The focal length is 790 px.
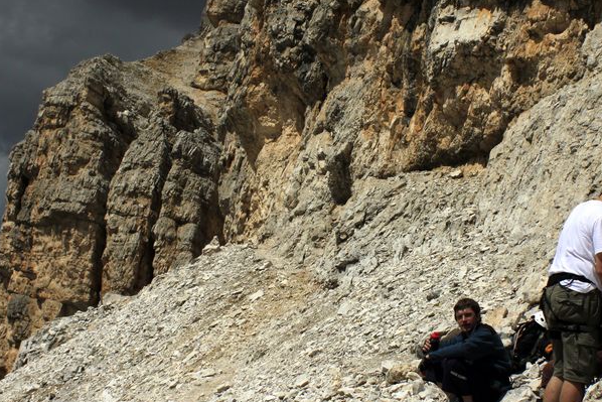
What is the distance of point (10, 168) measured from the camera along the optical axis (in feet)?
162

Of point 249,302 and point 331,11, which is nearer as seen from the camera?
point 249,302

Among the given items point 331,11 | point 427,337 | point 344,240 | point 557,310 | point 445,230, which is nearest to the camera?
point 557,310

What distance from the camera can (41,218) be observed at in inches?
1812

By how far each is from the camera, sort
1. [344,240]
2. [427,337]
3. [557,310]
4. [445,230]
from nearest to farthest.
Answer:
[557,310]
[427,337]
[445,230]
[344,240]

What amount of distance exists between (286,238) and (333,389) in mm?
13934

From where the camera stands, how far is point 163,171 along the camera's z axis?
4506 cm

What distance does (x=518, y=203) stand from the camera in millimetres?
13945

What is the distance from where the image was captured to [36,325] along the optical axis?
4472 centimetres

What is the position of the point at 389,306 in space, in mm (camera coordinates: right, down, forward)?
(1529, 1832, 13674)

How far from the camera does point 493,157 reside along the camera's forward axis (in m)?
16.6

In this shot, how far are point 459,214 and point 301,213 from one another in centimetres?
857

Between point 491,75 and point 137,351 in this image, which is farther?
point 137,351

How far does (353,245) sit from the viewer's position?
18.9 meters

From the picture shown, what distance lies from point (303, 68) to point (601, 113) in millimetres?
15310

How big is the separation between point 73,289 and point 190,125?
1193cm

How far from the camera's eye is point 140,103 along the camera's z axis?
51.0 m

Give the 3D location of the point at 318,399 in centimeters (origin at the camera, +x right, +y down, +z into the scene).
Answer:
(22, 249, 995)

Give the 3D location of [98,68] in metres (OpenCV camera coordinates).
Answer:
(-12.84, -8.44, 51.00)

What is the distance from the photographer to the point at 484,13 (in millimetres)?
17643

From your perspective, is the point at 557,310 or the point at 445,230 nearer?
the point at 557,310

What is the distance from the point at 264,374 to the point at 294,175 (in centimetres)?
1255

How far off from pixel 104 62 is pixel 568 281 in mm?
49343
